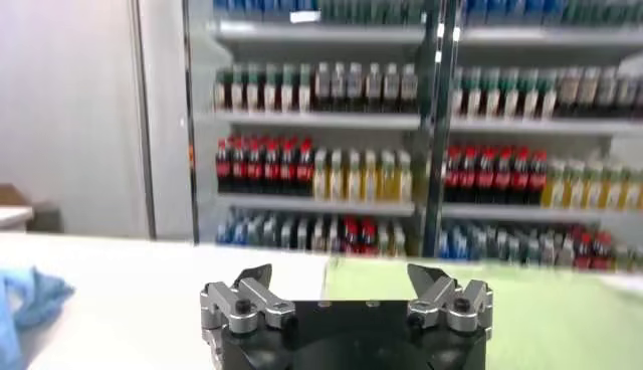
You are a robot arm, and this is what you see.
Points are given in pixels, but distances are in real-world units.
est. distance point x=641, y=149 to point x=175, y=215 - 256 cm
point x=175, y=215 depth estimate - 220 cm
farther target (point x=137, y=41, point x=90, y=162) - point x=90, y=162
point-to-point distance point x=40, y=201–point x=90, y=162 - 50 cm
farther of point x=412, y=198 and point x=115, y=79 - point x=115, y=79
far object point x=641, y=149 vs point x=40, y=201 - point x=40, y=201
